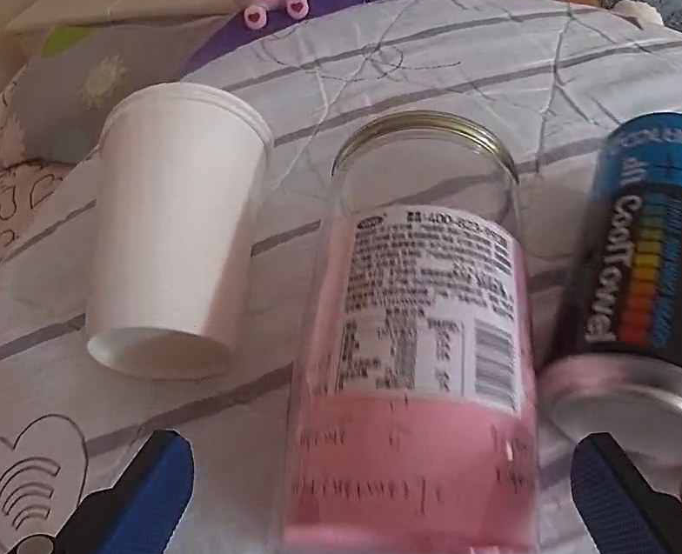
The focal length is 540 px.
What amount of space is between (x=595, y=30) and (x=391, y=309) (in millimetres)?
299

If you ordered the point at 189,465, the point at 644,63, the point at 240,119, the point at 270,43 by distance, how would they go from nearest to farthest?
1. the point at 189,465
2. the point at 240,119
3. the point at 644,63
4. the point at 270,43

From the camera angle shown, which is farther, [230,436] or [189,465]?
[230,436]

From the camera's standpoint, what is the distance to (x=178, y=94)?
184 millimetres

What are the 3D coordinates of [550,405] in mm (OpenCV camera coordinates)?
(60, 37, 143)

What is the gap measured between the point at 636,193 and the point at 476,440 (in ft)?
0.329

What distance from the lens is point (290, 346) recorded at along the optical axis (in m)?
0.196

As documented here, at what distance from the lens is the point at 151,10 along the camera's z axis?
1.035 meters

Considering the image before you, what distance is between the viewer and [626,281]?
13.2cm

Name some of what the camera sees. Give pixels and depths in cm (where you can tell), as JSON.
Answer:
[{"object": "black-and-blue can", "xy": [659, 276], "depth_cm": 12.8}, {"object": "pink-labelled clear jar", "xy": [420, 389]}, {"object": "white paper cup", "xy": [177, 241], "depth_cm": 16.8}]

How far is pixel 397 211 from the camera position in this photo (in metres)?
0.143

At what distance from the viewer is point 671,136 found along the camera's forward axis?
15.9 centimetres

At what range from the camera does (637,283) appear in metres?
0.130

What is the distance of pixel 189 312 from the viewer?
160 millimetres

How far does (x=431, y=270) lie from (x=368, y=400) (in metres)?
0.036

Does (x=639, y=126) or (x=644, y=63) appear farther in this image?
(x=644, y=63)

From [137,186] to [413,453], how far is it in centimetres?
12.9

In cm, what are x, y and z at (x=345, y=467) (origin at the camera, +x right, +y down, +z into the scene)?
(0.1, 4.0, 10.8)
